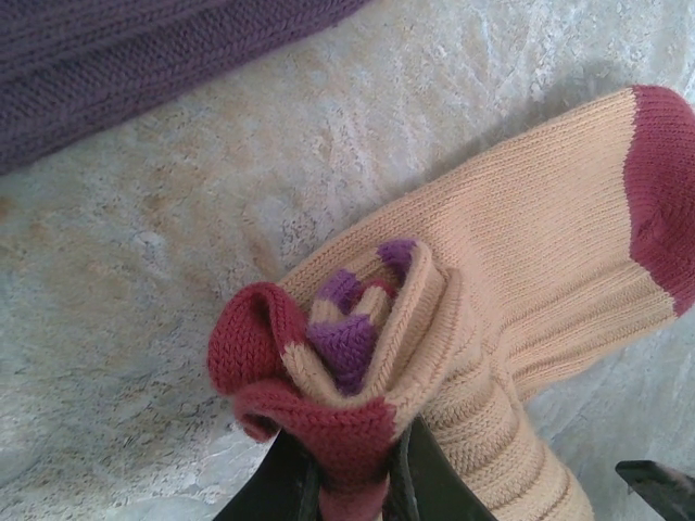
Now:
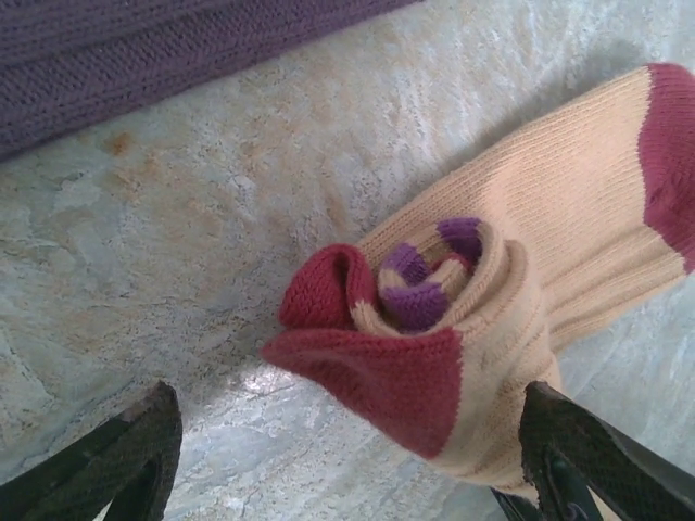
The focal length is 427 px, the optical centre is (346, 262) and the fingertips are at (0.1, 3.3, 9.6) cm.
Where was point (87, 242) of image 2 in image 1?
out of view
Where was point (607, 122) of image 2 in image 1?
[587, 145]
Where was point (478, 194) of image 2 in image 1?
[433, 218]
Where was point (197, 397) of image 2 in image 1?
[117, 470]
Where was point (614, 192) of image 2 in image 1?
[595, 223]
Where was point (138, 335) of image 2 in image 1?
[41, 412]
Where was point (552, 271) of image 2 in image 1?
[522, 306]
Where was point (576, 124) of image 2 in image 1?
[551, 146]
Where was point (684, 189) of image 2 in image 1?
[675, 222]
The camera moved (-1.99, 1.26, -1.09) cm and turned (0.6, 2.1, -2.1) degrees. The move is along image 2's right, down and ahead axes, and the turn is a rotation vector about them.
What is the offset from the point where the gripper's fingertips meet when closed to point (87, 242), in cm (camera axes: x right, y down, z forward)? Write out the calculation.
In image 1: out of view, so can't triangulate
Depth ~ 8.6 cm
Right of the camera = (x - centre x) * depth / focal length = (87 - 346) * 8.6 / 427 = -5.2 cm
Down from the camera = (y - centre y) * depth / focal length = (242 - 262) * 8.6 / 427 = -0.4 cm
Offset = (right, down, depth) - fingertips = (-5.2, -0.4, 8.6) - (0.1, 3.3, 9.6) = (-5.3, -3.7, -1.0) cm
Between the fingers? no
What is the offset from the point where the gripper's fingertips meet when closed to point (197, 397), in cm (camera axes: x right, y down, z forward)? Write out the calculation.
In image 1: (117, 470)
Lens distortion: small
With the camera's turn undone = (117, 470) rotated by (-0.6, -2.1, 2.1) degrees = (87, 471)
Shift in x = 87 - 197 = -110 px
Pixels from centre = 87 - 346 = -259 px
Depth = (focal length * move right - pixels from centre * move ahead) / shift = (427 * (-1.99) - (-259) * (-1.09)) / (-110) = (-849.73 - 282.31) / (-110) = -1132.04 / (-110) = 10.3 cm
Right of the camera = (x - centre x) * depth / focal length = (197 - 346) * 10.3 / 427 = -3.6 cm
Down from the camera = (y - centre y) * depth / focal length = (397 - 262) * 10.3 / 427 = 3.3 cm
Offset = (right, down, depth) - fingertips = (-3.6, 3.3, 10.3) - (0.1, 3.3, 9.6) = (-3.7, 0.0, 0.7) cm
Between the fingers? maybe
